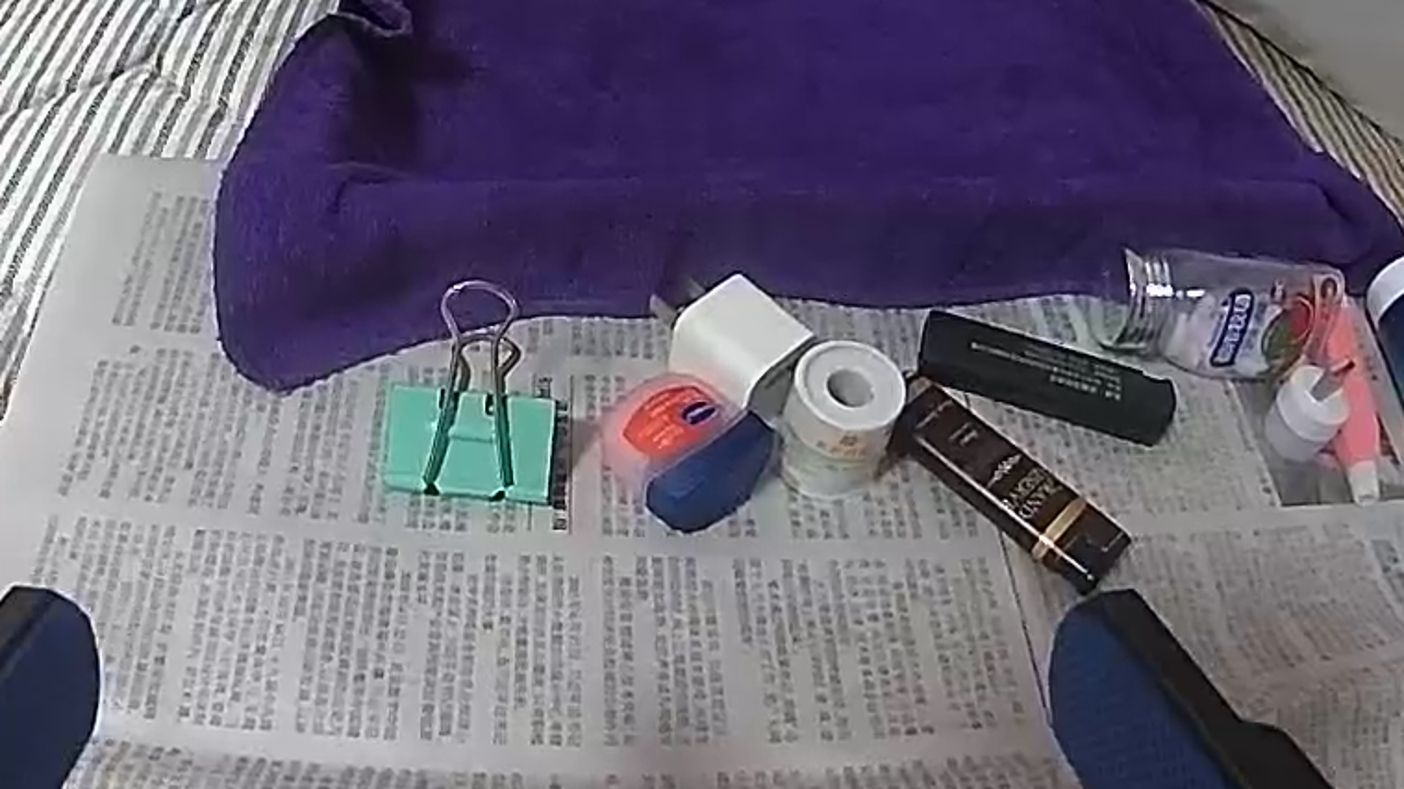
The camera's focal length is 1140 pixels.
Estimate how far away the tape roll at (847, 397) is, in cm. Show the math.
Physical size ≈ 4.0 cm
Opposite edges: (814, 494), (863, 344)
Size in the image = √((863 - 814)² + (494 - 344)²) = 158 px
Depth = focal length × physical size / size in the image = 1140 × 4.0 / 158 = 28.9 cm
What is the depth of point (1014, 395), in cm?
30.6
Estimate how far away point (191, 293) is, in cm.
32.0
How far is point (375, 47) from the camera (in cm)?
35.9
